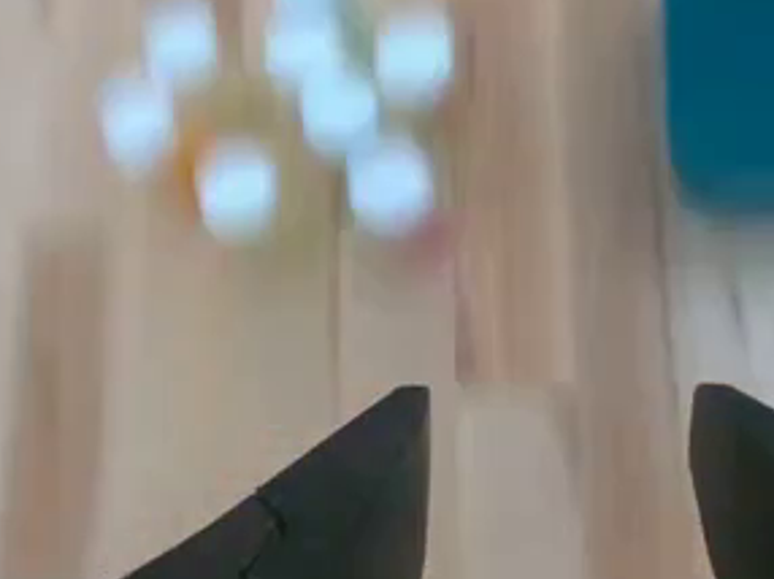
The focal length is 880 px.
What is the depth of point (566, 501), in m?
0.31
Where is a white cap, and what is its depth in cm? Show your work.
Pixel: (239, 169)
Edges: (236, 139), (236, 242)
Span in the image = 242 - 139 = 103 px
Actual span ~ 3.4 cm
Distance from the camera = focal length * actual span / span in the image = 880 * 3.4 / 103 = 29.0 cm
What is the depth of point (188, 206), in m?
0.35
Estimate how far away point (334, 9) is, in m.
0.30
